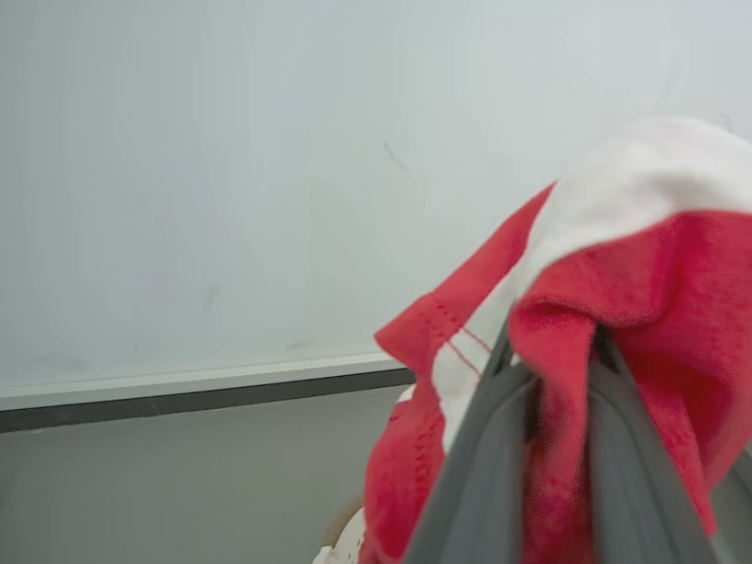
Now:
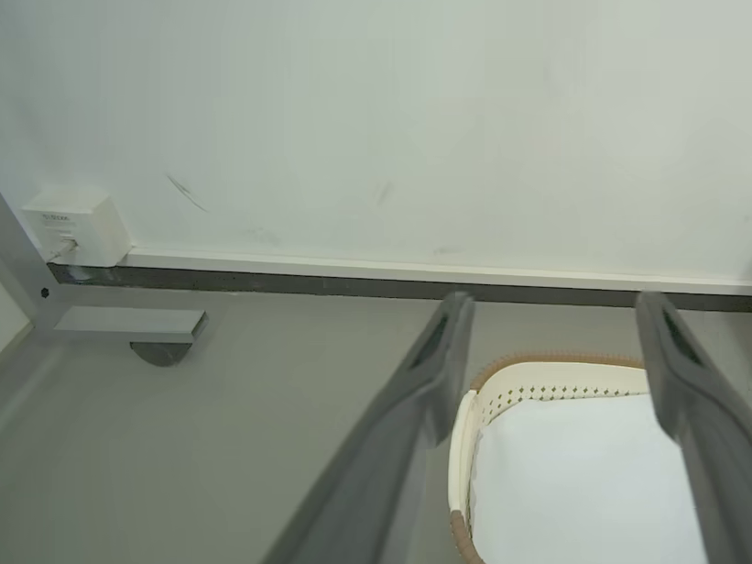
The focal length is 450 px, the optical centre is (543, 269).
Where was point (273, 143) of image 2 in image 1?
[50, 256]
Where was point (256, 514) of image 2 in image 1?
out of view
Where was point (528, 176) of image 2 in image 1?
[385, 256]
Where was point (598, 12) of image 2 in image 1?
[435, 80]
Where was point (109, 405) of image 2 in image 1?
out of view
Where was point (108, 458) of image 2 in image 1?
out of view
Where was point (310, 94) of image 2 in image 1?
[87, 195]
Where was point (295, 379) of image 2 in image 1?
[119, 538]
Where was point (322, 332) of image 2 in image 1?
[154, 467]
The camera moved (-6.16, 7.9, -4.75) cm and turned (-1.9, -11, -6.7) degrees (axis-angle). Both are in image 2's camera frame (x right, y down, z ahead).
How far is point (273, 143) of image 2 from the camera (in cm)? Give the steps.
In image 1: (50, 256)
Lens distortion: too large to triangulate
Depth by eye ≈ 57.1 cm
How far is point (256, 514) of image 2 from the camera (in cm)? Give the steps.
In image 1: out of view, so can't triangulate
Depth by eye ≈ 46.8 cm
